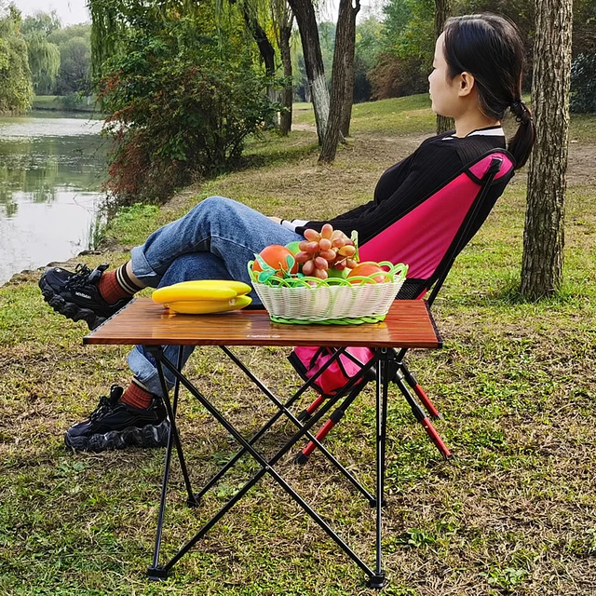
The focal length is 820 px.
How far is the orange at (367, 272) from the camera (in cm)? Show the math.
Edges: (347, 275), (386, 274)
True size ≈ 10.3 cm
Size in pixels = sqrt((386 - 347)^2 + (275 - 274)^2) = 39 px
Distance = focal length * true size / size in pixels = 820 * 10.3 / 39 = 216.6 cm
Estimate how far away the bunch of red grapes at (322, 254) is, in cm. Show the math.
Edges: (294, 255), (356, 255)
True size ≈ 16.3 cm
Size in pixels = 356 - 294 = 62 px
Distance = focal length * true size / size in pixels = 820 * 16.3 / 62 = 215.6 cm
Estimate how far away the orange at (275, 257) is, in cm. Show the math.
Edges: (253, 264), (298, 266)
True size ≈ 12.0 cm
Size in pixels = sqrt((298 - 253)^2 + (266 - 264)^2) = 45 px
Distance = focal length * true size / size in pixels = 820 * 12.0 / 45 = 218.7 cm
